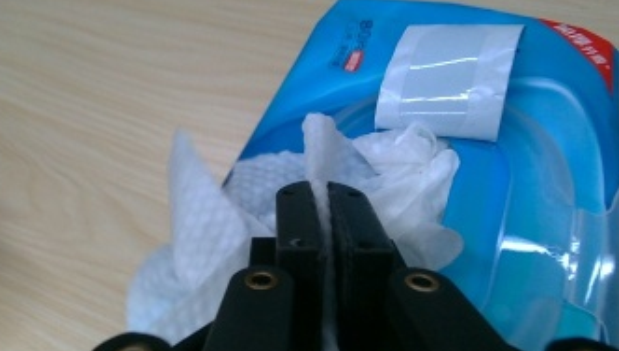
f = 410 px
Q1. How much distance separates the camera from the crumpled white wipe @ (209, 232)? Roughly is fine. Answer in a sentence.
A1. Its depth is about 11 cm.

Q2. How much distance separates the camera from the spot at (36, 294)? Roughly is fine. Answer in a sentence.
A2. Its depth is about 18 cm.

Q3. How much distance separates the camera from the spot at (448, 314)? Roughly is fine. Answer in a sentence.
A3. Its depth is about 6 cm.

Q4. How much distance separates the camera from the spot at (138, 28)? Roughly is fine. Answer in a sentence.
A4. Its depth is about 29 cm.

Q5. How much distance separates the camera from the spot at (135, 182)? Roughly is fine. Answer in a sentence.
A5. Its depth is about 21 cm.

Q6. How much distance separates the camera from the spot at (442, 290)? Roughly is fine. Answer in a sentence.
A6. Its depth is about 7 cm.

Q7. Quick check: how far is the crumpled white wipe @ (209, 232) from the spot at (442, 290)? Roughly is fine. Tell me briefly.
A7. ~6 cm

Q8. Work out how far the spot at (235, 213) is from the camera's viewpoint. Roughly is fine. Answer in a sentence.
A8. The camera is 11 cm from the spot at (235, 213).

